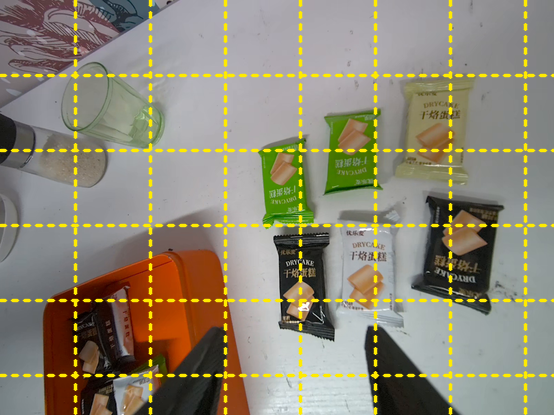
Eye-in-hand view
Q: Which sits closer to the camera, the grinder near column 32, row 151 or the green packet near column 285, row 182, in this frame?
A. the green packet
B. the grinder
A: A
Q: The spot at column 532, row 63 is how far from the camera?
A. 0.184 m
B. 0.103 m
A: A
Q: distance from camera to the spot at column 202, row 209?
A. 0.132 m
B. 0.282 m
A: B
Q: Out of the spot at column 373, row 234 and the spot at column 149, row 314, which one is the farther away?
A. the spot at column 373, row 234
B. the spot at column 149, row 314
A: B
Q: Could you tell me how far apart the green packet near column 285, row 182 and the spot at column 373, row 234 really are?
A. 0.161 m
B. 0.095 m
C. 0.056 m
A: B
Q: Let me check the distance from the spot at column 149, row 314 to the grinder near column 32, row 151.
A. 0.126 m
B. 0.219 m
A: B
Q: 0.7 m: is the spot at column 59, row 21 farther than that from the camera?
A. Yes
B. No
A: B
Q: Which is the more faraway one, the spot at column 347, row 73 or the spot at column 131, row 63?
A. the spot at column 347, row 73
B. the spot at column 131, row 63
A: B
